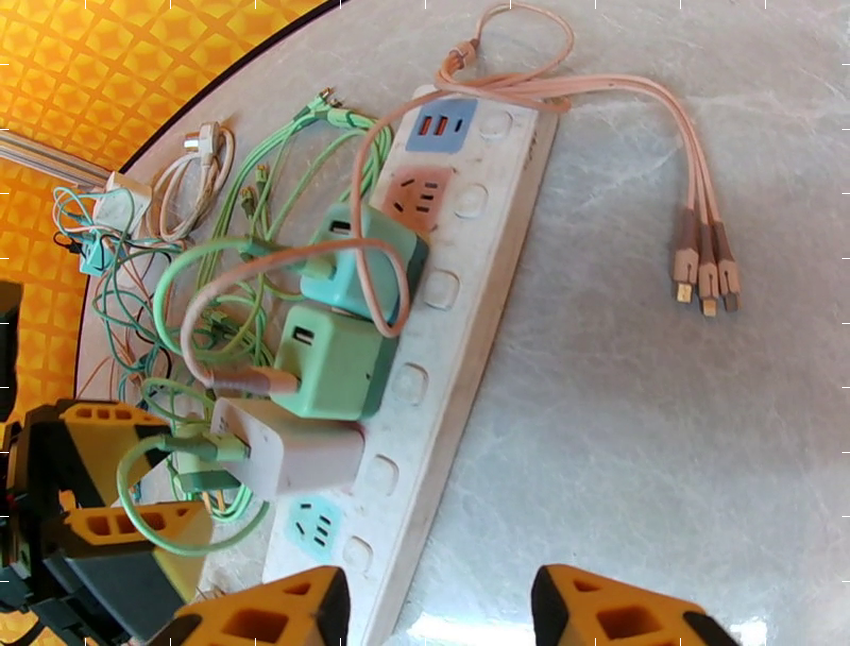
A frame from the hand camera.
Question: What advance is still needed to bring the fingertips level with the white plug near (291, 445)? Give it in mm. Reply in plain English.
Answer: The axial distance from the jaws to the white plug near (291, 445) is 67 mm.

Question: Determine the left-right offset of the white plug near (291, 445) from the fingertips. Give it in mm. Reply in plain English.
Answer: Taken left-right from the claw, the white plug near (291, 445) is located 58 mm left.

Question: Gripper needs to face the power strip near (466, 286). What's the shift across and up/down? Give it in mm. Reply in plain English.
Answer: Getting the TCP in line with the power strip near (466, 286) takes 9 mm right and 22 mm up.

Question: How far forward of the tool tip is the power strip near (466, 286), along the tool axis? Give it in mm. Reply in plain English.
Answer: Along the tool axis, the power strip near (466, 286) sits beyond the tool tip by 119 mm.

